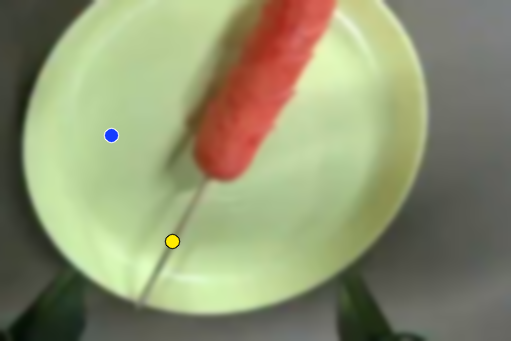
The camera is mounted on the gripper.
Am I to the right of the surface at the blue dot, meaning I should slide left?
Yep.
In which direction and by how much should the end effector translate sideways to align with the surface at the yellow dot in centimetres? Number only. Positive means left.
+2.5
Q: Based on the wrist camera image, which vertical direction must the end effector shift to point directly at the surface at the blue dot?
up
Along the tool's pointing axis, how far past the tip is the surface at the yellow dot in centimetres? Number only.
6.1
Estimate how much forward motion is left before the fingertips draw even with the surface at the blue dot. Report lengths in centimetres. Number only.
4.2
